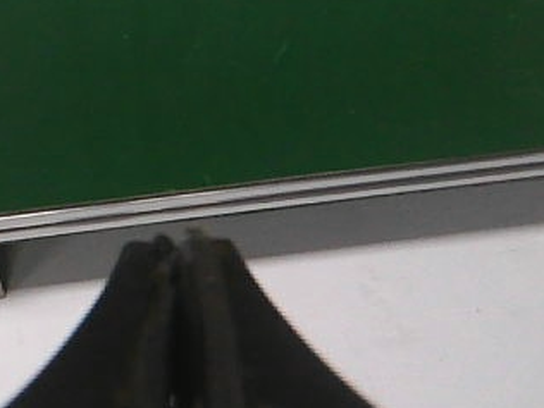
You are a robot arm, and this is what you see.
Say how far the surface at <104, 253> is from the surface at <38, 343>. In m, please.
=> 0.048 m
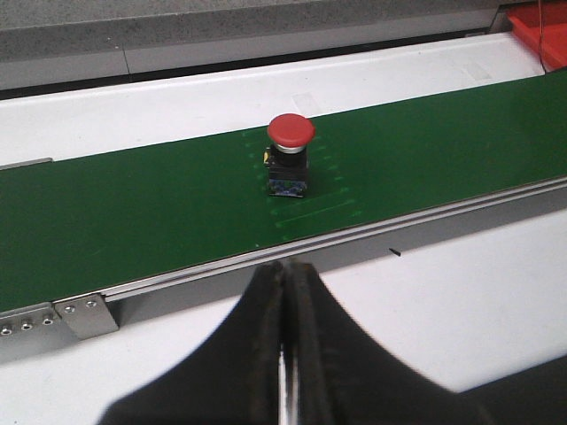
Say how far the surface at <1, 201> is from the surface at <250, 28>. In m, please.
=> 0.366 m
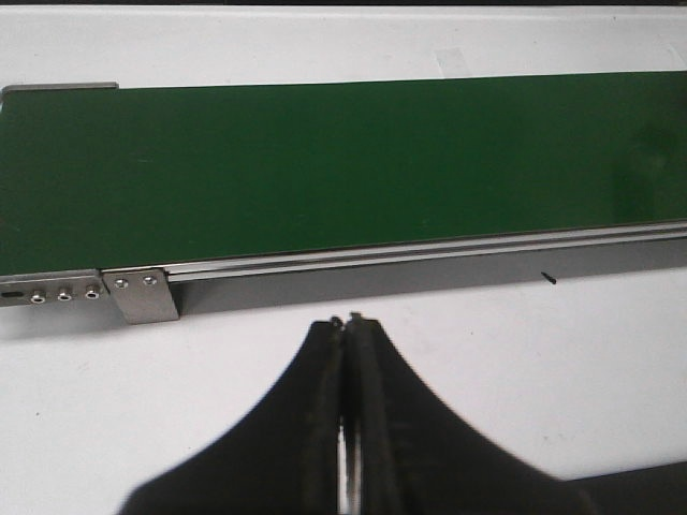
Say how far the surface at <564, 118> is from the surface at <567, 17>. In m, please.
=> 0.267 m
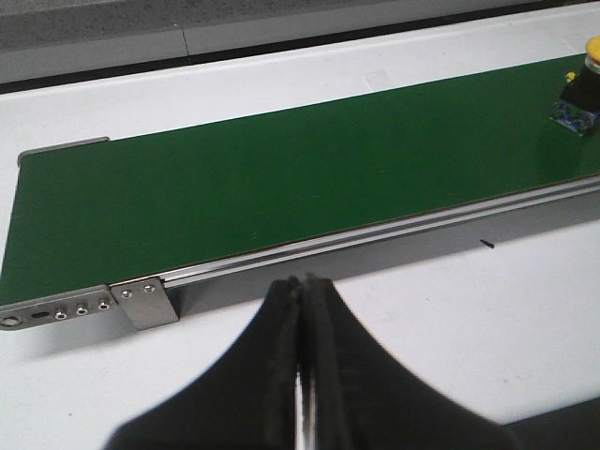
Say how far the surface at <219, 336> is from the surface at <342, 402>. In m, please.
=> 0.319 m
